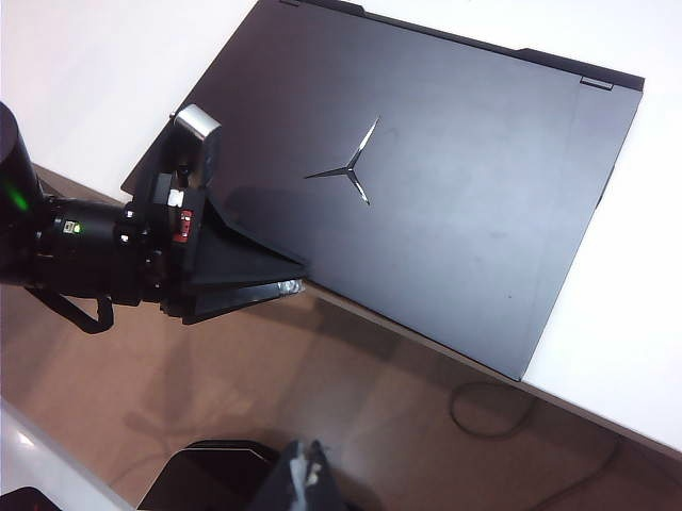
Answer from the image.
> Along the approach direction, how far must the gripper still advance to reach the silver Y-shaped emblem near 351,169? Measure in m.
approximately 0.311 m
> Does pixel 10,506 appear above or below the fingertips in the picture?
below
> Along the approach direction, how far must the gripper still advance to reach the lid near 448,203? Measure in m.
approximately 0.273 m
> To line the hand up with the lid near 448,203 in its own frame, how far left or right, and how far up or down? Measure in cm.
8.0 cm right and 7.8 cm down
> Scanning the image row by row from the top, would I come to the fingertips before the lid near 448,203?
no
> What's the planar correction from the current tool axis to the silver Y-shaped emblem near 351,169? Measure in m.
0.006 m right and 0.066 m down
